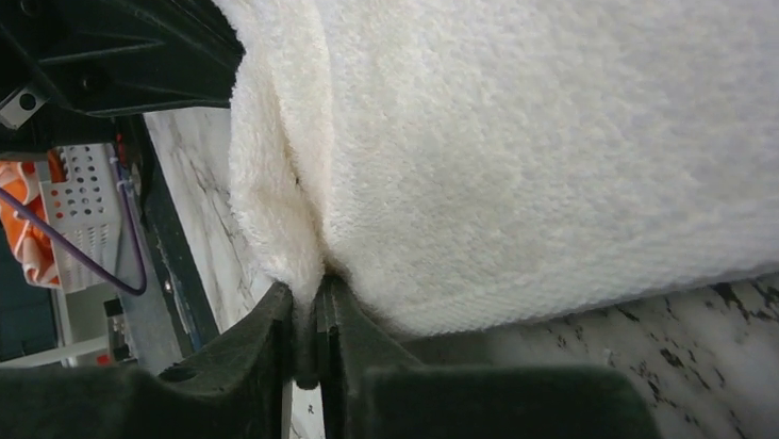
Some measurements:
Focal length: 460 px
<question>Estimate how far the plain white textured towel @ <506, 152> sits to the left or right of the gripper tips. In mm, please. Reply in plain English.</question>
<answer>Compared with the fingertips, the plain white textured towel @ <506, 152> sits off to the side by 37 millimetres to the right.</answer>
